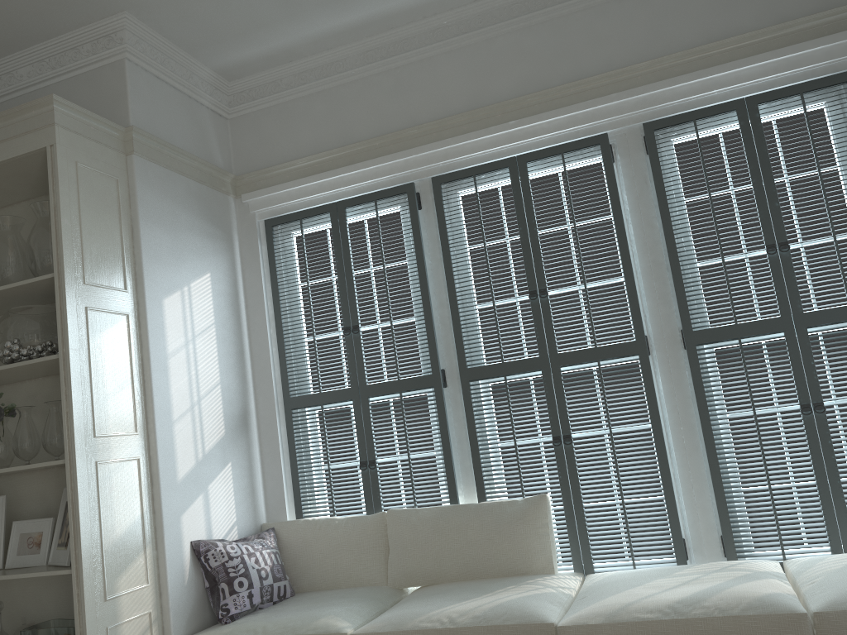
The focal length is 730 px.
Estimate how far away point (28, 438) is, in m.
3.057
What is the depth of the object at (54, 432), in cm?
306.0
